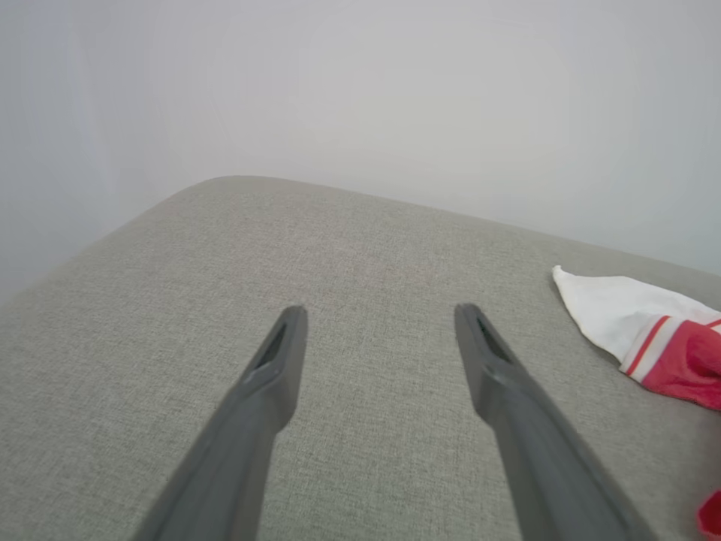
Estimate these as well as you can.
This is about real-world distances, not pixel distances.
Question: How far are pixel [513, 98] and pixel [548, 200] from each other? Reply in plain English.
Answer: The distance separating pixel [513, 98] and pixel [548, 200] is roughly 0.173 metres.

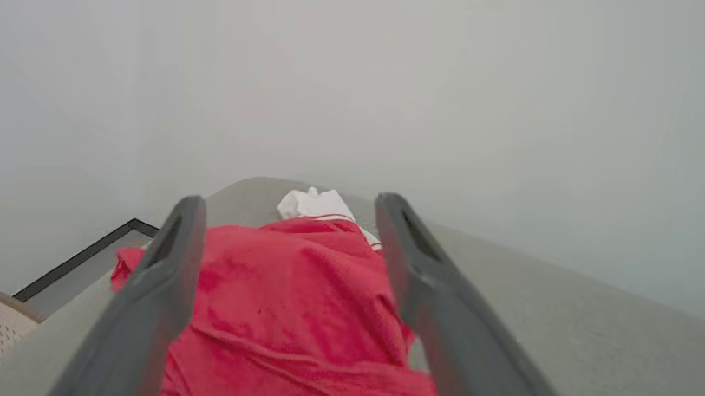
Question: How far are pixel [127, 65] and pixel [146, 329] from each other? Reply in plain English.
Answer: The distance separating pixel [127, 65] and pixel [146, 329] is roughly 0.738 metres.

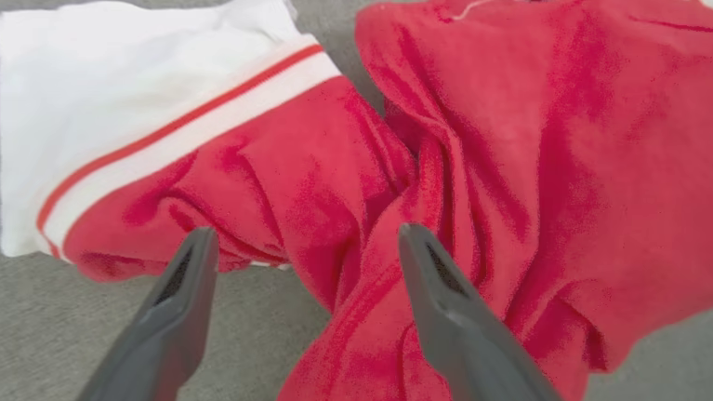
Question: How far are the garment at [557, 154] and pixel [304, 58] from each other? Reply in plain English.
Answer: The distance separating the garment at [557, 154] and pixel [304, 58] is roughly 0.088 metres.

